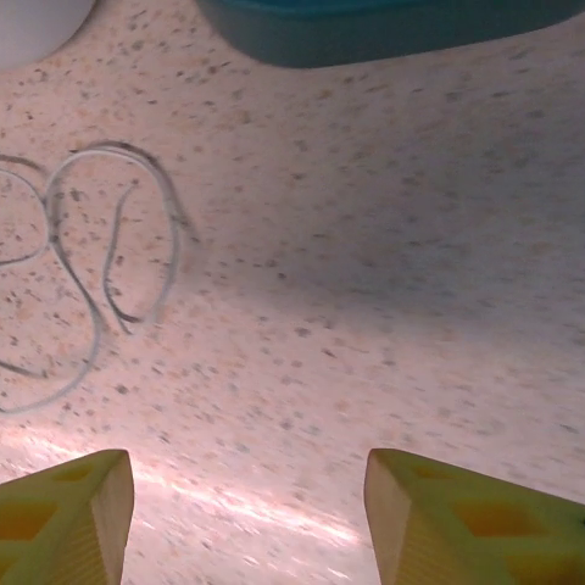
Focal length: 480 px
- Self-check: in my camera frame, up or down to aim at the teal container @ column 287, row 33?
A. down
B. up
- B
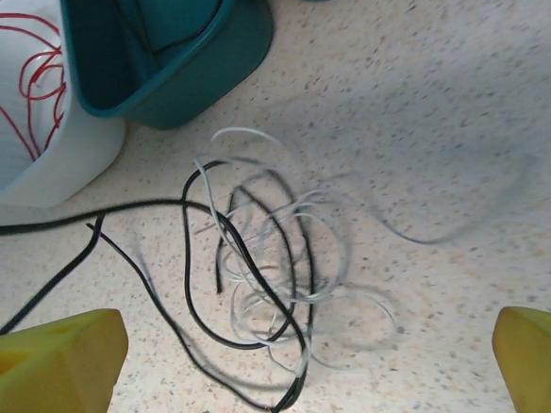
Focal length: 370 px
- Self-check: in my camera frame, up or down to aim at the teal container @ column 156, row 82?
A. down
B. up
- B
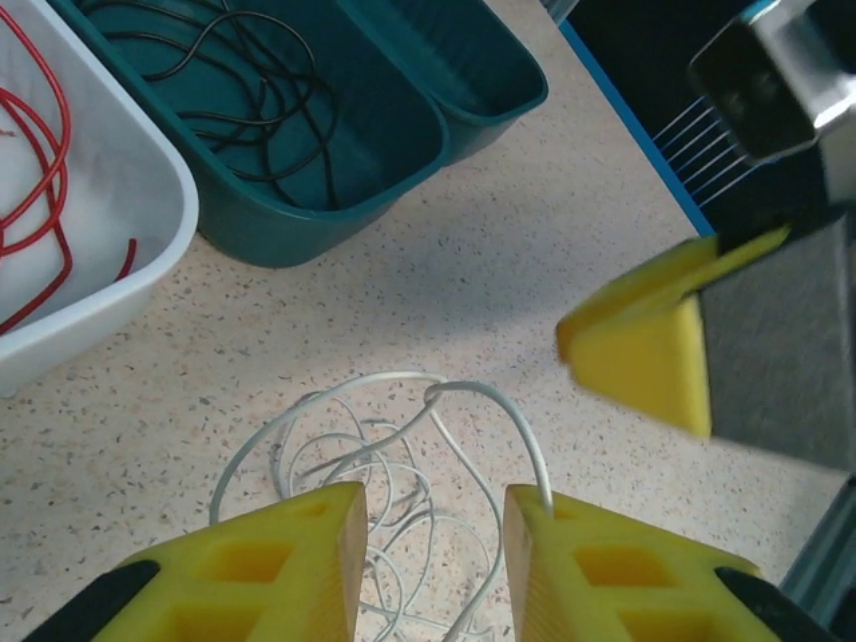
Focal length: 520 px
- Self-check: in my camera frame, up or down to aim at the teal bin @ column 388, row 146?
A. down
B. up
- B
